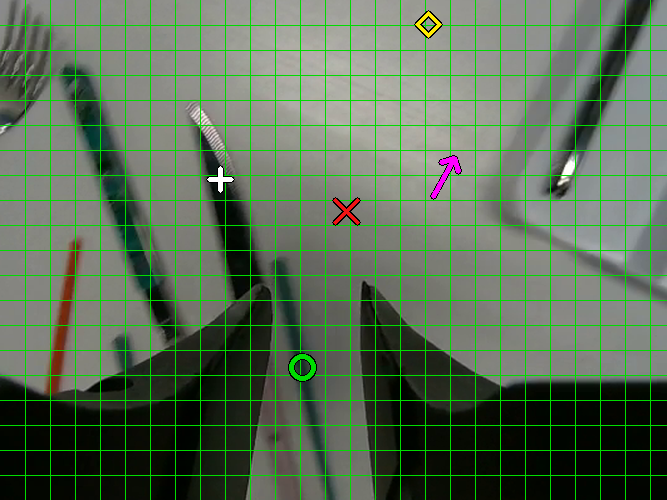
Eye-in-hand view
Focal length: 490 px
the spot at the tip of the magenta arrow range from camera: 24.4 cm
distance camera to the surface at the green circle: 26.6 cm
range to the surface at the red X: 25.0 cm
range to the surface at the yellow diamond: 23.3 cm
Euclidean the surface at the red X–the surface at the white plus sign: 6.6 cm
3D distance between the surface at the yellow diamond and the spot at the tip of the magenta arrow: 6.5 cm
